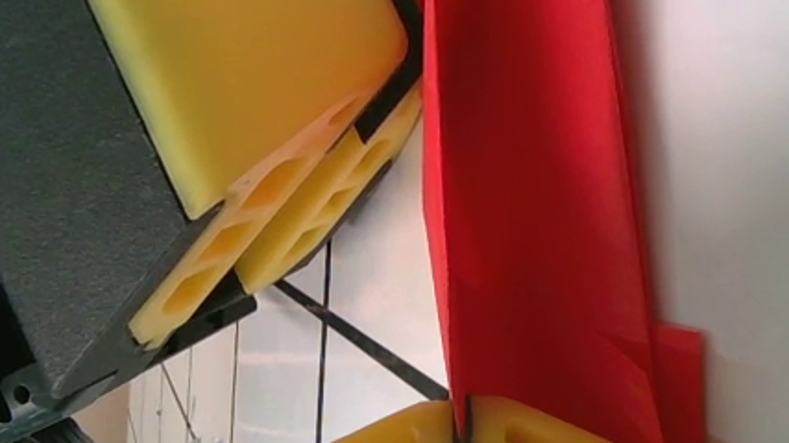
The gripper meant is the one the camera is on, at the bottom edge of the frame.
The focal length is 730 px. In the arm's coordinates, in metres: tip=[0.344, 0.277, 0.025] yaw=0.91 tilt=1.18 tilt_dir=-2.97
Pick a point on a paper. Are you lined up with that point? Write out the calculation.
Paper: pixel (531, 93)
Going straight down, the gripper lands at: (562, 431)
Error right in the image: about 0.004 m
Error up in the image: about 0.046 m
Image right, in the arm's axes = (cos(yaw), sin(yaw)) = (cos(0.91), sin(0.91)) = (0.614, 0.790)
Image up, in the arm's axes = (-sin(yaw), cos(yaw)) = (-0.790, 0.614)
Move = error right * image right + error up * image up = 0.004 * (0.614, 0.790) + 0.046 * (-0.790, 0.614) = (-0.034, 0.031) m
Goal = tip + move = (0.344, 0.277) + (-0.034, 0.031) = (0.310, 0.308) m
Distance to move = sqrt((-0.034)^2 + 0.031^2) = 0.046 m
Lined up (within 0.02 m)? 0.046 >= 0.02, so no
